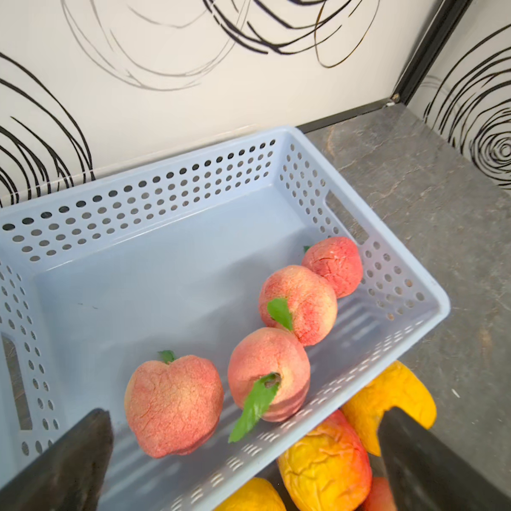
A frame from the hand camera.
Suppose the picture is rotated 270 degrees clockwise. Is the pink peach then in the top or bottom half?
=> bottom
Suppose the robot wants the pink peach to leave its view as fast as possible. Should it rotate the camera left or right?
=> right
